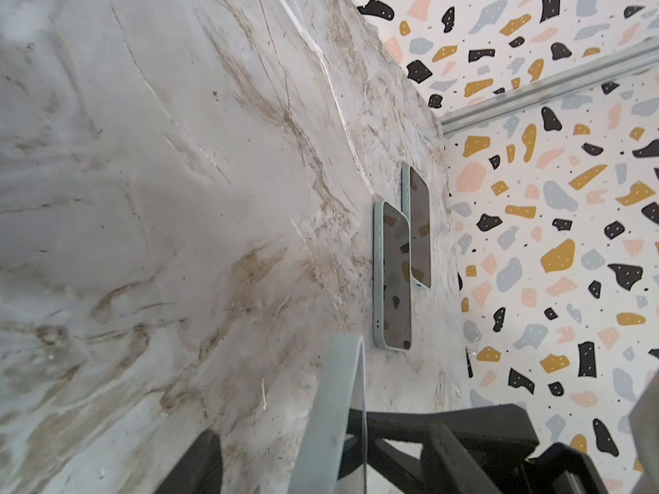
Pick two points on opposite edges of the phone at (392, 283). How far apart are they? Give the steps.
True span ≈ 14.7 cm
Endpoints: (392, 205), (392, 349)
Span in pixels = 349 - 205 = 144 px
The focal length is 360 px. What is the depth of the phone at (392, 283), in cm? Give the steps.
Depth = focal length × true span / span in pixels = 360 × 14.7 / 144 = 36.8 cm
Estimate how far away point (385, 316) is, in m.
0.367
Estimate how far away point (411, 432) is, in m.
0.154
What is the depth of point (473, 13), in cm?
51.2
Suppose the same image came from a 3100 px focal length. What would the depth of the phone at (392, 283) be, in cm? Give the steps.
Depth = focal length × true span / span in pixels = 3100 × 14.7 / 144 = 316.5 cm
